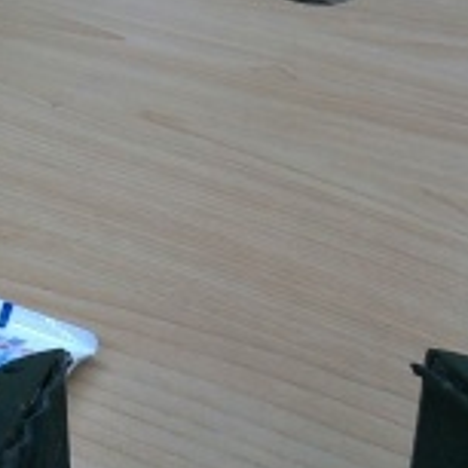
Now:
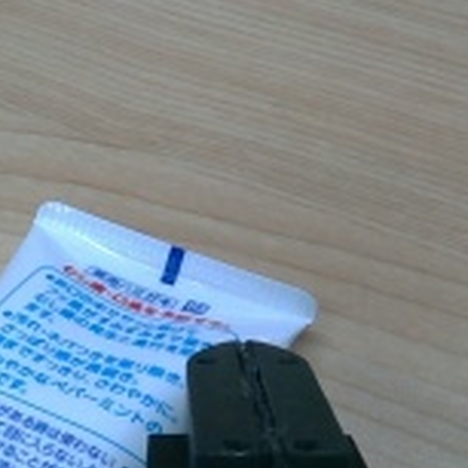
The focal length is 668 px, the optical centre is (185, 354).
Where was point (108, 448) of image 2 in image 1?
out of view
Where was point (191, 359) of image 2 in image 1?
out of view
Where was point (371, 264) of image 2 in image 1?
[146, 319]
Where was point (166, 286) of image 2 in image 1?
out of view
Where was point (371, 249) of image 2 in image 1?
[148, 309]
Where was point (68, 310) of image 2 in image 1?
out of view
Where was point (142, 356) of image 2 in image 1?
out of view
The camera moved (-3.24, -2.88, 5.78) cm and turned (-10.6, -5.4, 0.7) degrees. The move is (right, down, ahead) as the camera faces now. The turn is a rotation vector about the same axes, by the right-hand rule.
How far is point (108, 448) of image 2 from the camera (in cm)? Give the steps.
In image 1: out of view, so can't triangulate
Estimated depth ≈ 9.9 cm
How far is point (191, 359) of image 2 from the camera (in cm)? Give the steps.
In image 1: out of view, so can't triangulate
Estimated depth ≈ 10.2 cm
